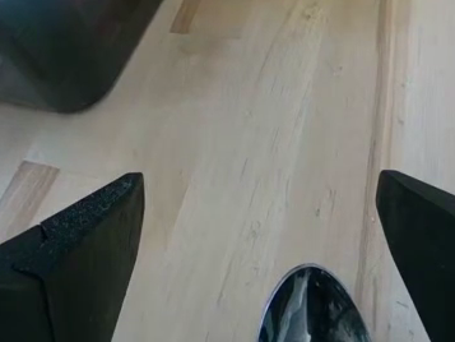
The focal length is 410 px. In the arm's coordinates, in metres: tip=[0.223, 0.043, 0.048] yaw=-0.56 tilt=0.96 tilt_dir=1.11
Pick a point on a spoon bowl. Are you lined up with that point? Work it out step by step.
Spoon bowl: pixel (314, 305)
Where the gripper would land if lowered straight down: (274, 257)
Offset right in the picture ≈ 0.012 m
Offset up in the picture ≈ -0.022 m
Picture right, in the arm's axes = (cos(yaw), sin(yaw)) = (cos(-0.56), sin(-0.56)) = (0.847, -0.531)
Picture up, in the arm's axes = (-sin(yaw), cos(yaw)) = (0.531, 0.847)
Move = offset right * picture right + offset up * picture up = 0.012 * (0.847, -0.531) + (-0.022) * (0.531, 0.847) = (-0.002, -0.025) m
New position = tip + move = (0.223, 0.043) + (-0.002, -0.025) = (0.221, 0.018) m
Distance to move = sqrt((-0.002)^2 + (-0.025)^2) = 0.025 m
Lined up (within 0.02 m)? 0.025 >= 0.02, so no
